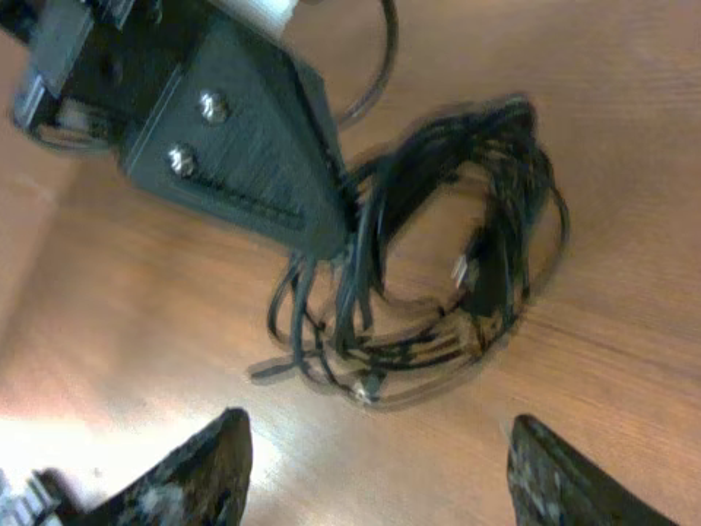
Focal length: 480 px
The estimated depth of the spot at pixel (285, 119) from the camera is 145 mm.
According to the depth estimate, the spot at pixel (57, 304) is 769 mm from the camera.
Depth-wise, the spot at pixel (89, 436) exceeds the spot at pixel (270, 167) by 442 mm.
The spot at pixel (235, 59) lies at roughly 143 mm from the camera.
